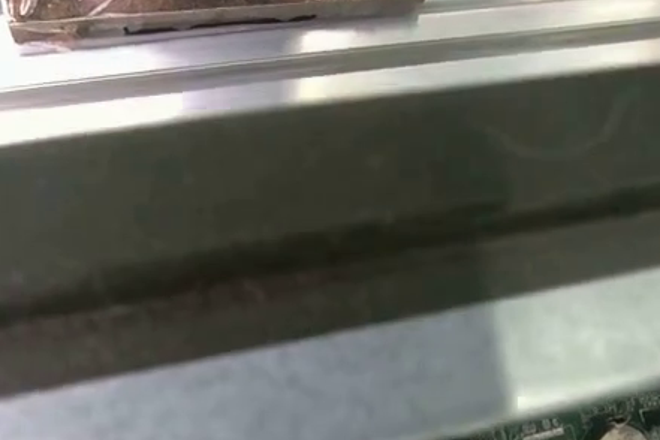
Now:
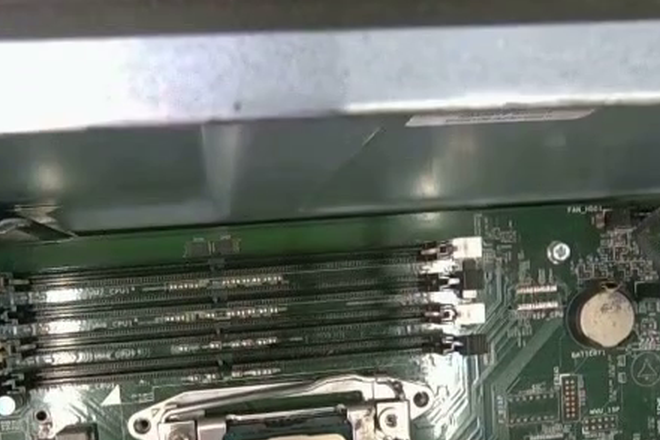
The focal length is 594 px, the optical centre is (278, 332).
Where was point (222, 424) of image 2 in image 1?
out of view
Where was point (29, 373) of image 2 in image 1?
out of view
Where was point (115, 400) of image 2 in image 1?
out of view
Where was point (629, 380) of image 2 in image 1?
out of view
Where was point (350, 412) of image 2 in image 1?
out of view
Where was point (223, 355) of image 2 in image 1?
out of view
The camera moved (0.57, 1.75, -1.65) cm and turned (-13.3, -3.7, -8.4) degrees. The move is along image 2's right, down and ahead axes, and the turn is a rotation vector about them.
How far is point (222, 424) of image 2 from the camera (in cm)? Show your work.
In image 1: out of view, so can't triangulate
Depth by eye ≈ 19.4 cm
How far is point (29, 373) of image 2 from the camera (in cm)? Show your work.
In image 1: out of view, so can't triangulate
Depth by eye ≈ 18.8 cm
